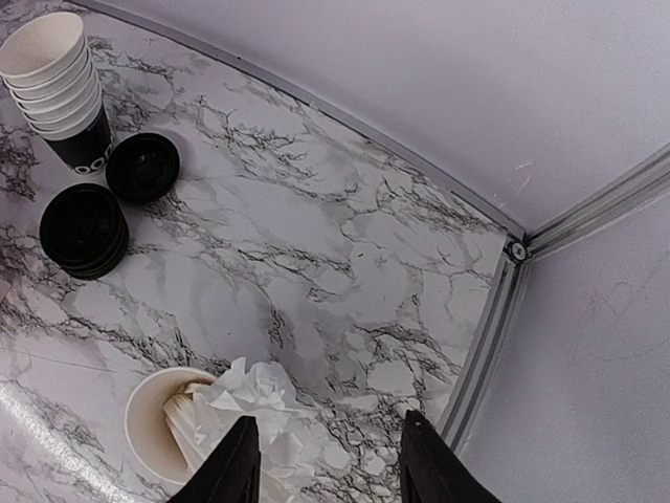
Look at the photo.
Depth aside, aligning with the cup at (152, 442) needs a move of 0.13 m left and 0.14 m down.
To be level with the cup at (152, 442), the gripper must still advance 0.08 m.
